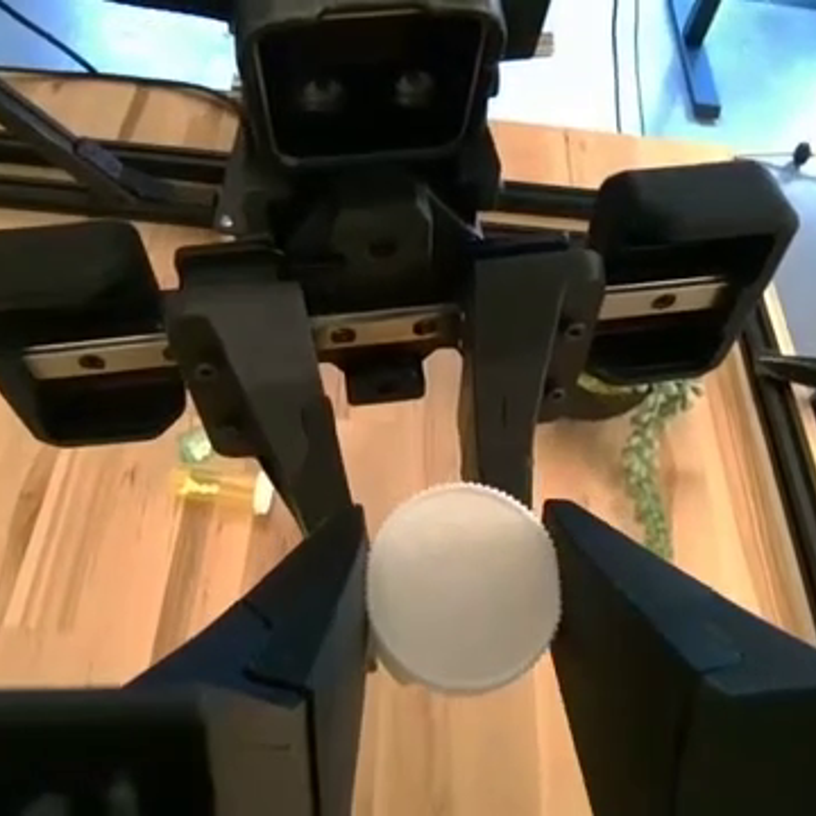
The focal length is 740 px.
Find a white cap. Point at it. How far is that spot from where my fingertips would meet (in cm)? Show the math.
Where the fingertips would meet: pixel (460, 534), depth ≈ 10.9 cm
White cap: pixel (465, 588), depth ≈ 9.3 cm
Forward = object depth - fingertip depth = 9.3 - 10.9 = -1.6 cm
Right of the fingertips ≈ -0.1 cm
Down from the fingertips ≈ 0.4 cm
Distance = √(forward² + right² + down²) = √((-1.6)² + (-0.1)² + 0.4²) = 1.7 cm
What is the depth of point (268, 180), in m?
0.166
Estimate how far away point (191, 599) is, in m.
0.441
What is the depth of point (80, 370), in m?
0.174
